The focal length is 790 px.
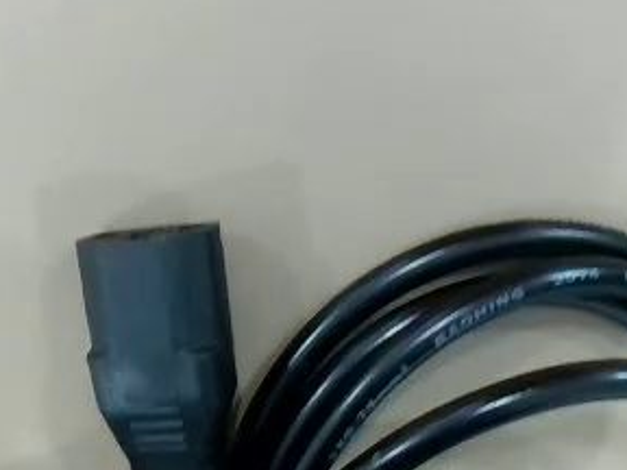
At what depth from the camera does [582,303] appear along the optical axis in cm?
14.0

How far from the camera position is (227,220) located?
13.1 centimetres

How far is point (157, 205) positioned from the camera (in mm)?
128

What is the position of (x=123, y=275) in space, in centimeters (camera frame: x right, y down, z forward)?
(-2.8, 0.6, 11.4)

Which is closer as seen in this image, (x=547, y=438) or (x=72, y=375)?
(x=72, y=375)

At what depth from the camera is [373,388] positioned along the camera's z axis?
0.428ft

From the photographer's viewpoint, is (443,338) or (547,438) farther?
(547,438)

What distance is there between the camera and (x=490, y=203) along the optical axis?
0.14 m

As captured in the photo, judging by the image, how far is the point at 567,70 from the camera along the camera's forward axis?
0.449 feet

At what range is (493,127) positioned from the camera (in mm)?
136

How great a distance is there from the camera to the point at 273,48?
12.7cm

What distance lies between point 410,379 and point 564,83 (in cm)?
6.1

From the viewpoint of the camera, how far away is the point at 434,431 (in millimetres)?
119

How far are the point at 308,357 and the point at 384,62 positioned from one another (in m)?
0.05

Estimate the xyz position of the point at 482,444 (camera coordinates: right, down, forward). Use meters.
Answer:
(0.034, 0.040, 0.149)

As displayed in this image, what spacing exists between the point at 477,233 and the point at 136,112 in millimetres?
61

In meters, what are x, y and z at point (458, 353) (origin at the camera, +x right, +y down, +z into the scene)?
(0.027, 0.021, 0.144)

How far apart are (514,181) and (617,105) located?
0.084ft

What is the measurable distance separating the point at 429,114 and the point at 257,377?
55 millimetres
